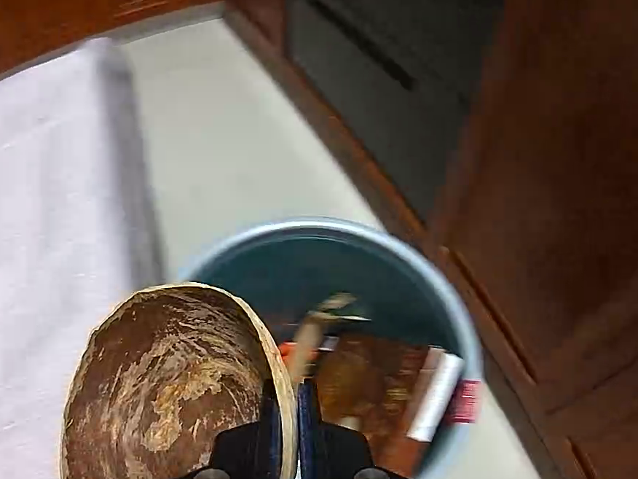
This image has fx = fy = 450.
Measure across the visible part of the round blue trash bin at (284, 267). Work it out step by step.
Real size ≈ 20.3 cm
Opposite edges: (198, 259), (468, 312)
Size in pixels = √((468 − 198)² + (312 − 259)²) = 275 px
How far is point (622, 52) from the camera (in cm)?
27.6
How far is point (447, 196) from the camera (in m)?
0.64
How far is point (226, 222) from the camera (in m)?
0.89
